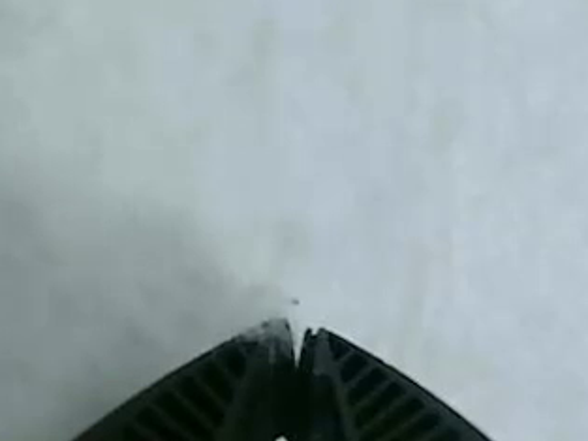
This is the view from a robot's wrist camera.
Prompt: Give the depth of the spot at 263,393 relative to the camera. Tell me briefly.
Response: Roughly 118 mm from the viewpoint.

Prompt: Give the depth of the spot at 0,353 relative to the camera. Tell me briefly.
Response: Roughly 129 mm from the viewpoint.

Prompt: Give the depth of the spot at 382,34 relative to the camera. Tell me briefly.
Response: Roughly 146 mm from the viewpoint.

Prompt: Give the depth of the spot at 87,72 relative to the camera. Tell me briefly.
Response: Roughly 132 mm from the viewpoint.

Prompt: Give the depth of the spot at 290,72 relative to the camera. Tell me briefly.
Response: Roughly 141 mm from the viewpoint.

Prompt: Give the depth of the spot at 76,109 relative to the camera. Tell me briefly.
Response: Roughly 132 mm from the viewpoint.

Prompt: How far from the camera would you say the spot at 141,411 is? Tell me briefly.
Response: That's 108 mm.

